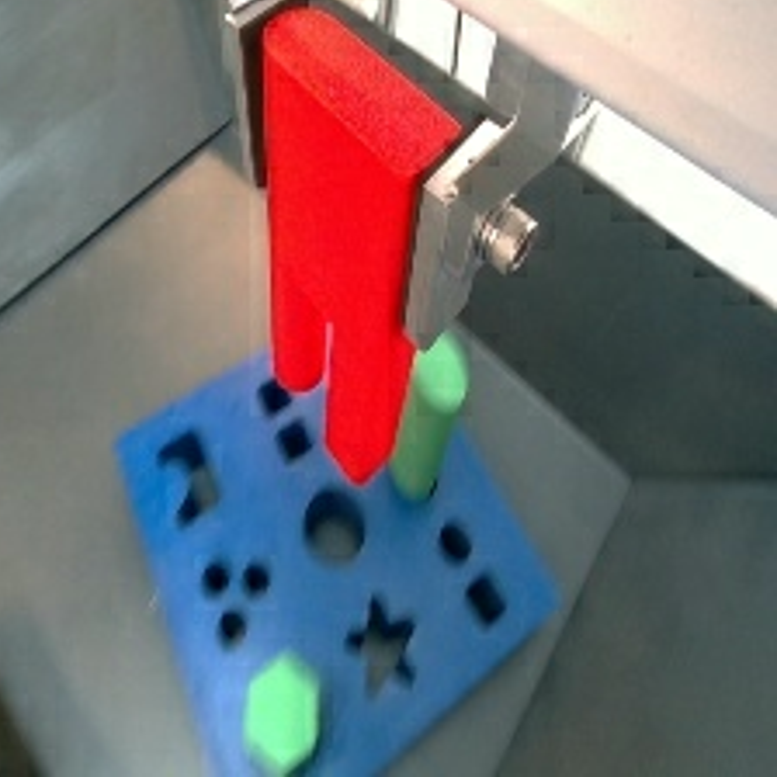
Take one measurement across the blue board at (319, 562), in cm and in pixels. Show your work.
Real size: about 22.8 cm
Edges: (173, 646), (484, 469)
Apparent size = sqrt((484 - 173)^2 + (646 - 469)^2) = 358 px
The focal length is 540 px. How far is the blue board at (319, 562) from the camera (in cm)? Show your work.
Distance from the camera = focal length * real size / apparent size = 540 * 22.8 / 358 = 34.4 cm
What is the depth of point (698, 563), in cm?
35.5
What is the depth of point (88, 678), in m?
0.37
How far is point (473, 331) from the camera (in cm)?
49.5
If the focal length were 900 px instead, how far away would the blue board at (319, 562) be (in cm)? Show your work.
Distance from the camera = focal length * real size / apparent size = 900 * 22.8 / 358 = 57.3 cm
